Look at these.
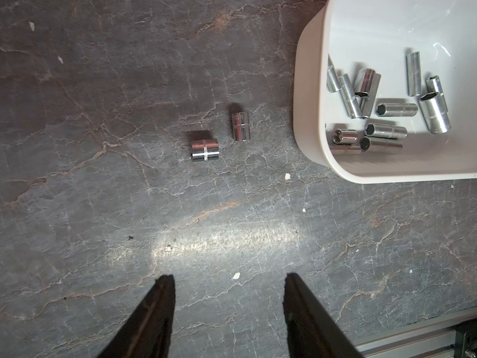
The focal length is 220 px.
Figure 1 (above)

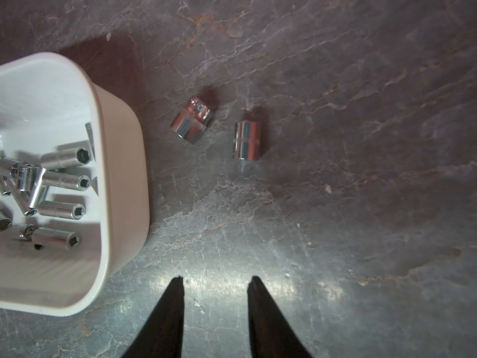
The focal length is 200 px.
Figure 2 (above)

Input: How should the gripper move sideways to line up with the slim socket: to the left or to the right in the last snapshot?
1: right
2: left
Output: 2: left
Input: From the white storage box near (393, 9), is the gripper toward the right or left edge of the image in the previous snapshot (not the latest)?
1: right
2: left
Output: 2: left
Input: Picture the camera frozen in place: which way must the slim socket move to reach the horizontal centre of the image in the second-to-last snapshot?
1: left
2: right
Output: 1: left
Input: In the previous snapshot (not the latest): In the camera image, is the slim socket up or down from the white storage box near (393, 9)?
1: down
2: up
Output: 1: down
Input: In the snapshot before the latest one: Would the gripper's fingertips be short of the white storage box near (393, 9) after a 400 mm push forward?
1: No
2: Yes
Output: 1: No
